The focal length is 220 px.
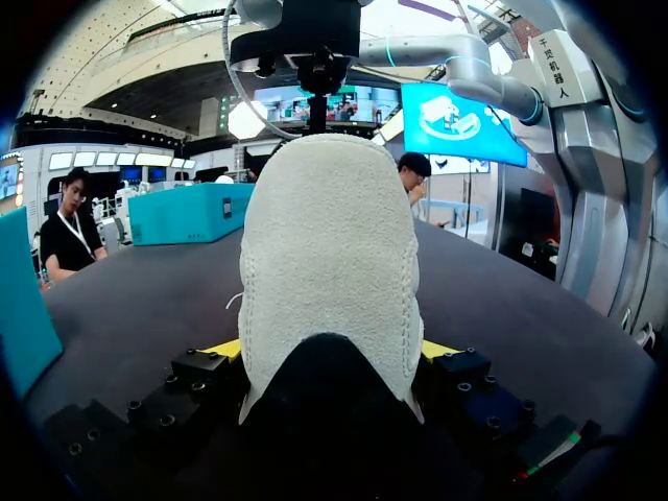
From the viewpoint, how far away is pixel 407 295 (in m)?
0.071

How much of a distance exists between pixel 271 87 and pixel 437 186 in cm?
468.0

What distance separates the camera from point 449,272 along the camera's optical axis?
0.955ft

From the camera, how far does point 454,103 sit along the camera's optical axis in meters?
1.216

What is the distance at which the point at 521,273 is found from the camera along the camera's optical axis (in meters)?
0.275

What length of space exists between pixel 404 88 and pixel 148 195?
1.887 meters

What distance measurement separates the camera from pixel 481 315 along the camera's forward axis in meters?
0.178

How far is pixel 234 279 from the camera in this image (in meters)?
0.269

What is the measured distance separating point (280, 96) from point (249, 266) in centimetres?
605.9

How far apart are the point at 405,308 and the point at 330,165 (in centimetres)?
5.6

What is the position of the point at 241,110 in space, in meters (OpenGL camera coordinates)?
(-2.108, 3.382, -4.000)

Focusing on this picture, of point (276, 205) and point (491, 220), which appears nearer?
point (276, 205)

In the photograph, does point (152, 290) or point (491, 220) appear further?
point (491, 220)

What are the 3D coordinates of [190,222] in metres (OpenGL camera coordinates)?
(-0.334, 0.077, -0.439)

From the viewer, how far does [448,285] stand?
0.251 metres

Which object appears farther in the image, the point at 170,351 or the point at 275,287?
the point at 170,351

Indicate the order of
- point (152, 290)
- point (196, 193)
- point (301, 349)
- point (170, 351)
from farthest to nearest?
point (196, 193), point (152, 290), point (170, 351), point (301, 349)

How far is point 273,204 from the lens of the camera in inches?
2.87

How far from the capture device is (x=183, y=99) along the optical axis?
3.567 m

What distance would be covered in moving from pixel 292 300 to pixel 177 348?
0.139m

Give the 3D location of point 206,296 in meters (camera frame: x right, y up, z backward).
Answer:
(-0.142, -0.046, -0.217)

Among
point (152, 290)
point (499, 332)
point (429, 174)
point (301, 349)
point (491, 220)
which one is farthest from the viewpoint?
point (491, 220)

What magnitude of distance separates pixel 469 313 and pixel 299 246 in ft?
0.647
